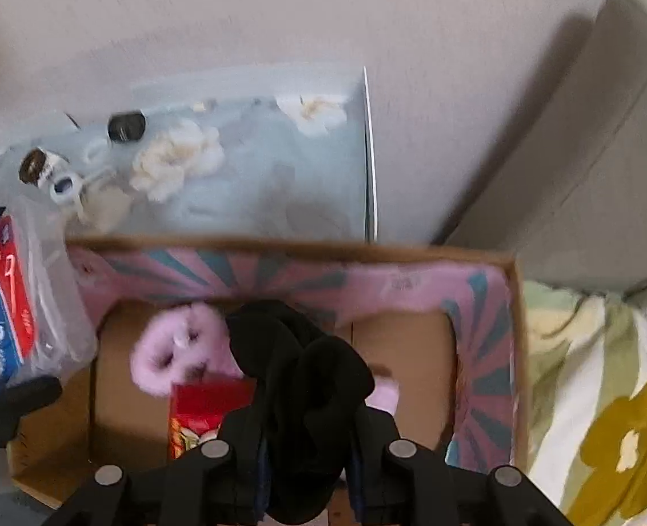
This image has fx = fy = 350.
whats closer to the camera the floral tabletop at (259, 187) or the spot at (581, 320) Pretty sure it's the floral tabletop at (259, 187).
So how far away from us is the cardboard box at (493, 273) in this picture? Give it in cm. It's about 19.5 cm away.
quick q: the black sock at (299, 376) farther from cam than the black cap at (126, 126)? no
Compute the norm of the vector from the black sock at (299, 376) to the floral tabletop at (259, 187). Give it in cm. About 22.7 cm, straight-line.
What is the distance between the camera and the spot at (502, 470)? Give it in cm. I'd say 6.5 cm.
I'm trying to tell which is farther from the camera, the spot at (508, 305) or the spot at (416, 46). Farther: the spot at (416, 46)
